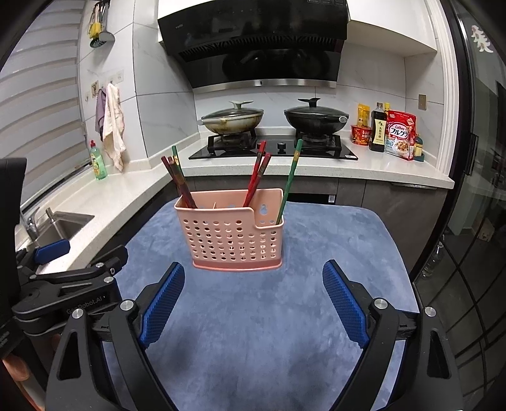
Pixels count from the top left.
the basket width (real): 176 mm
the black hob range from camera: 936 mm
